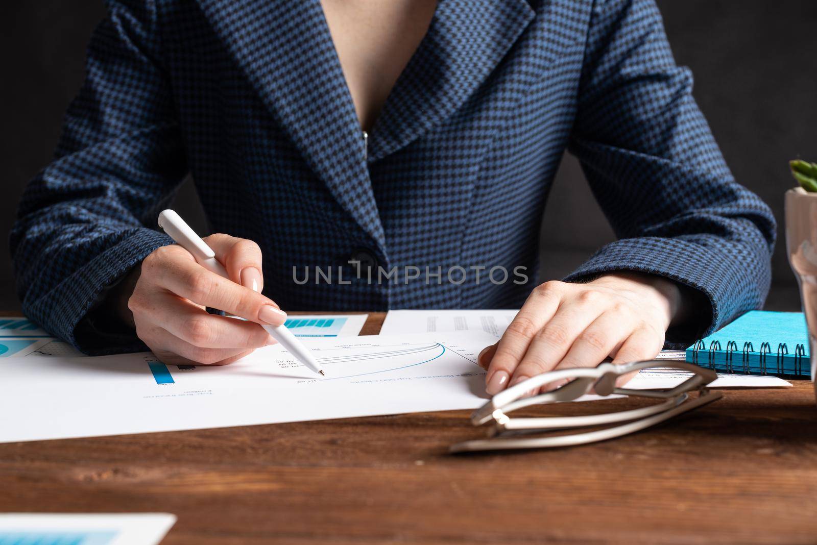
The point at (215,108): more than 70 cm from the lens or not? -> yes
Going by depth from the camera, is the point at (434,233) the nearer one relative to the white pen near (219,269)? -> no
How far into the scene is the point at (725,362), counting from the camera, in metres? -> 0.629 m from the camera.
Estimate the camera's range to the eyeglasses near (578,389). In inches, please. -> Around 21.0 in.
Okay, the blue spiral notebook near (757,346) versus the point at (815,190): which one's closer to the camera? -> Looks like the point at (815,190).
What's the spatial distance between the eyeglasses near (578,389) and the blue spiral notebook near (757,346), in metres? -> Best guess: 0.160 m.
